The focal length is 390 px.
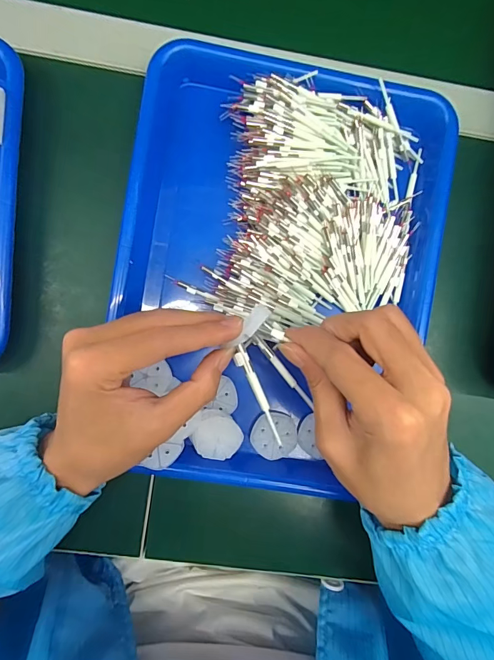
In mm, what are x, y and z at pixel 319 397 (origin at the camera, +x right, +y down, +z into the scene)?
(42, 39, 224)

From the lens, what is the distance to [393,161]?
321mm

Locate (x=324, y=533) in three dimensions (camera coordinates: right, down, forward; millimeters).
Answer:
(75, 194, 374)

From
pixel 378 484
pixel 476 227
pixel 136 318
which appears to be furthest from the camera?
pixel 476 227

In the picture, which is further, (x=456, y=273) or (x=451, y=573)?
(x=456, y=273)

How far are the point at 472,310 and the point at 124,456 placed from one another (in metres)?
0.315

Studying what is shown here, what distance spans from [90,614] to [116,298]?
248mm

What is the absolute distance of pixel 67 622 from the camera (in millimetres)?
285

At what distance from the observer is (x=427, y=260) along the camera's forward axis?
1.031ft

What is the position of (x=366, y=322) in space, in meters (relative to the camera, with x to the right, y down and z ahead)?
(0.064, -0.004, 0.208)

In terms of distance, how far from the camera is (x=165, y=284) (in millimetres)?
319

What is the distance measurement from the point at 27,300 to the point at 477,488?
34.9 centimetres

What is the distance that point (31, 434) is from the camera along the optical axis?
0.827 feet

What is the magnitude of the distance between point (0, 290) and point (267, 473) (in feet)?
0.824

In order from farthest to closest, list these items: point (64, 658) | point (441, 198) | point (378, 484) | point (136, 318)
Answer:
point (441, 198), point (64, 658), point (136, 318), point (378, 484)

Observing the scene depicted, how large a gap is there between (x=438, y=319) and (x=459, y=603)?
236 millimetres

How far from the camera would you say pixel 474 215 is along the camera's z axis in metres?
0.349

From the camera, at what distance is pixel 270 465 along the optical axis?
0.324 metres

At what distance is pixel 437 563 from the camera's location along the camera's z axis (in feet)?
0.721

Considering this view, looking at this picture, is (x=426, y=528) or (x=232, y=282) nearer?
(x=426, y=528)

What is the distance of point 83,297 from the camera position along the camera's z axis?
326 mm

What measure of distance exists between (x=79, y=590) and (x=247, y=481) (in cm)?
16.9

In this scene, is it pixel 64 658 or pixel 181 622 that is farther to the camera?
pixel 181 622
